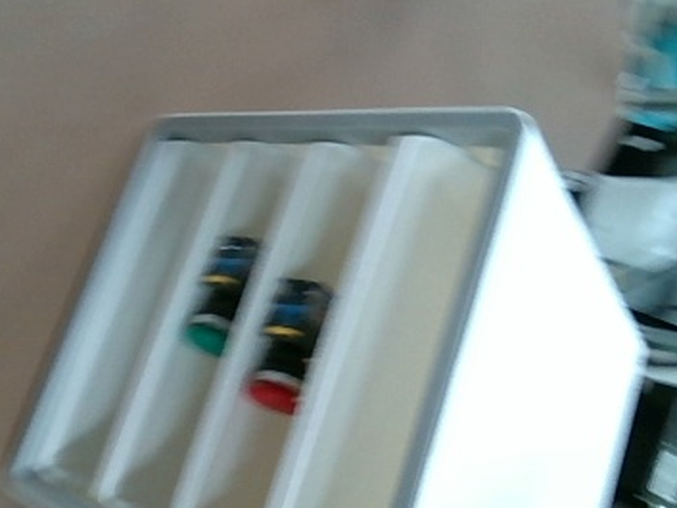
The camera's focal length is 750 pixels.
is the green-capped button seen at x=215, y=307 further away than 1.1 metres from cam
no
Tell me the distance between the red-capped button seen at x=282, y=359 and the point at x=397, y=119. Reply in plain English.
The segment joining the red-capped button seen at x=282, y=359 and the point at x=397, y=119 has a length of 0.153 metres.
How much distance lies between the point at x=403, y=277 and the green-capped button seen at x=215, y=307, point to point? Reply in plain English.
The actual distance between the point at x=403, y=277 and the green-capped button seen at x=215, y=307 is close to 0.132 metres.
What's the camera depth reading for the red-capped button seen at x=282, y=359? Reply in plain English.
Relative to the camera, the red-capped button seen at x=282, y=359 sits at a depth of 0.437 metres.
How much is the distance from the point at x=311, y=422 to the point at x=131, y=413? Reply in plain English.
Straight-line distance, the point at x=311, y=422 to the point at x=131, y=413: 0.139 metres.
